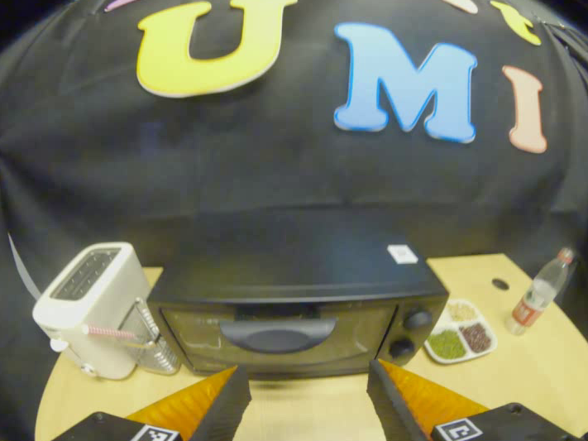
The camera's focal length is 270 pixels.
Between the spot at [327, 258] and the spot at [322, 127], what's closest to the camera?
spot at [327, 258]
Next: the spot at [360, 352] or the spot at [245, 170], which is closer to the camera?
spot at [360, 352]
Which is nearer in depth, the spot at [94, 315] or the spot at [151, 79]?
spot at [94, 315]
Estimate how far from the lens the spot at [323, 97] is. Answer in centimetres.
43.0
